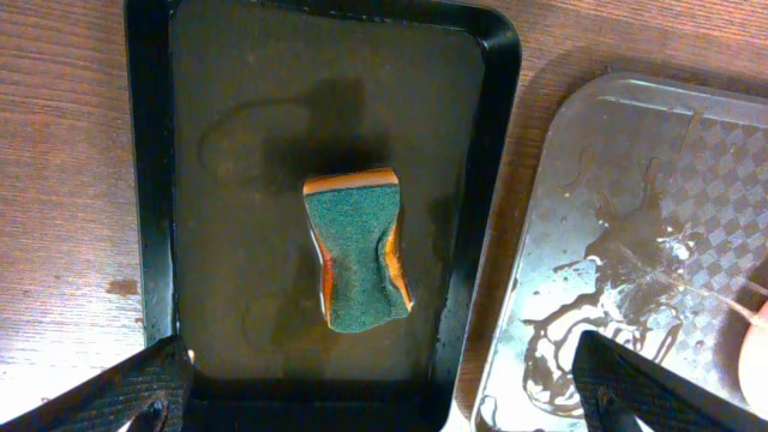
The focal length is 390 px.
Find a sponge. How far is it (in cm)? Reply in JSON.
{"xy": [358, 251], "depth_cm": 22.8}
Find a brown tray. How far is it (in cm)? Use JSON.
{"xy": [624, 216], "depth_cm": 28.3}
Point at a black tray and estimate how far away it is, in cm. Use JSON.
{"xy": [145, 180], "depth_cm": 20.3}
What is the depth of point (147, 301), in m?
0.210
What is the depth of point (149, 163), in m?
0.205
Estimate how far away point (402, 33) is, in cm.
22.7
